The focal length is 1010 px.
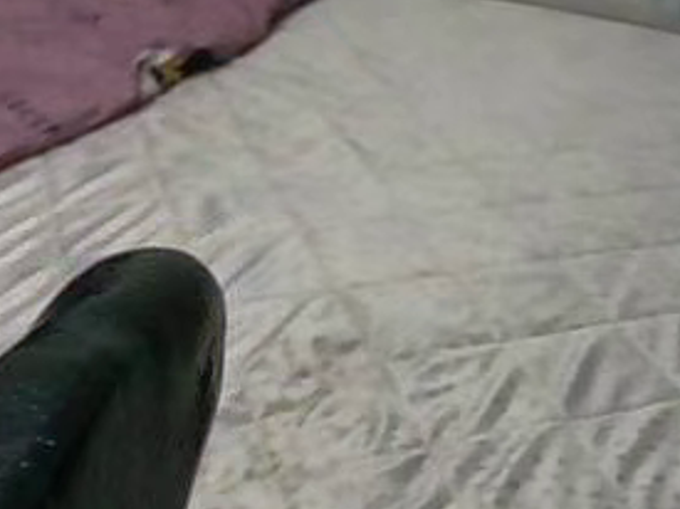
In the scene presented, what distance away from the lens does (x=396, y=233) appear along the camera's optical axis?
2.773 ft

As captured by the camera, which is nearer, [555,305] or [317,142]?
[555,305]

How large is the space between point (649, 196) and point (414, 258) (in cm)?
25.2

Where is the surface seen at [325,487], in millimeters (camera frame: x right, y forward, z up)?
(-8, 590, -136)

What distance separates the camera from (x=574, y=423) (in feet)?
2.081

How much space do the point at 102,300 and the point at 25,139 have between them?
0.933 metres

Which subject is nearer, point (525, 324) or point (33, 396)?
point (33, 396)

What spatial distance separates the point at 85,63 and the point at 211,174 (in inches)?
10.14

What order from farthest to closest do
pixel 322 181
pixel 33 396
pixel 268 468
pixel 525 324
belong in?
pixel 322 181
pixel 525 324
pixel 268 468
pixel 33 396

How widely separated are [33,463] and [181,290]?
32mm

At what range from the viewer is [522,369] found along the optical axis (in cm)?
68.3

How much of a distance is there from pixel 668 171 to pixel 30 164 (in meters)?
0.597

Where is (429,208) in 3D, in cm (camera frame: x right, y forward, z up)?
(7.9, 88.4, 4.0)

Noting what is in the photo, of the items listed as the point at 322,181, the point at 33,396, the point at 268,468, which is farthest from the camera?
the point at 322,181

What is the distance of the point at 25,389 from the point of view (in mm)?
75

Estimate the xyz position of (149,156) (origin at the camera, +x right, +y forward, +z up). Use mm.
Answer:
(-175, 970, 91)

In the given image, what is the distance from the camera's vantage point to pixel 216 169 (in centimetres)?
94.5

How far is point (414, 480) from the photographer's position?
1.945ft

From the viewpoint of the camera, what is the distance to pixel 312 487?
0.591 meters

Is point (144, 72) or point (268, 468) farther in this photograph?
point (144, 72)

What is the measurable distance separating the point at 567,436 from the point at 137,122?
0.591 metres

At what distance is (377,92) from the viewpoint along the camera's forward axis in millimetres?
1110

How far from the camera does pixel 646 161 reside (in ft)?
3.176
